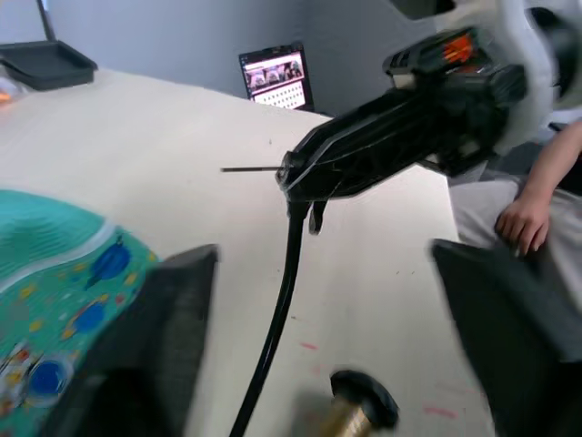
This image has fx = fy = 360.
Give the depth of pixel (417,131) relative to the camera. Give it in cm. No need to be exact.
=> I'd estimate 14 centimetres.
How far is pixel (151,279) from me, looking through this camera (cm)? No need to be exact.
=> That's 8 centimetres.
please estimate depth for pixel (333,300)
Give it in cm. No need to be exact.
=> I'd say 32 centimetres.
